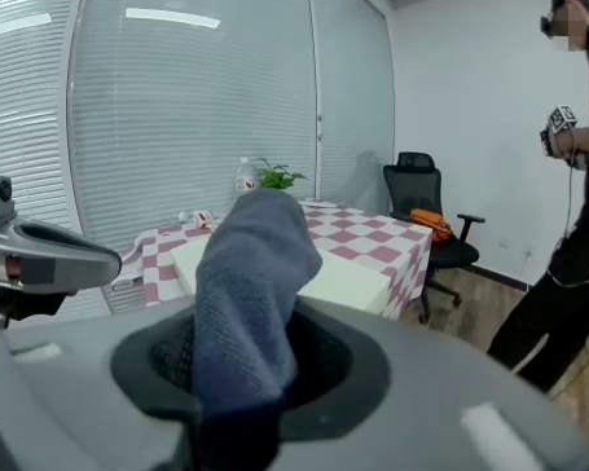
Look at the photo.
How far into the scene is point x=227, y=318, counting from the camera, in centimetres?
Depth: 6.3 centimetres.
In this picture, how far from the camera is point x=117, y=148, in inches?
Looks like 16.8 inches.
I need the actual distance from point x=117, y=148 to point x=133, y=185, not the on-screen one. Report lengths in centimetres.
My estimate is 14.3 centimetres.
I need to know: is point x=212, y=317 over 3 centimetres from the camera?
yes
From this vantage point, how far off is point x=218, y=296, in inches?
Estimated at 2.7 inches.
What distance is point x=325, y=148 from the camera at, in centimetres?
Maybe 105.5 centimetres.
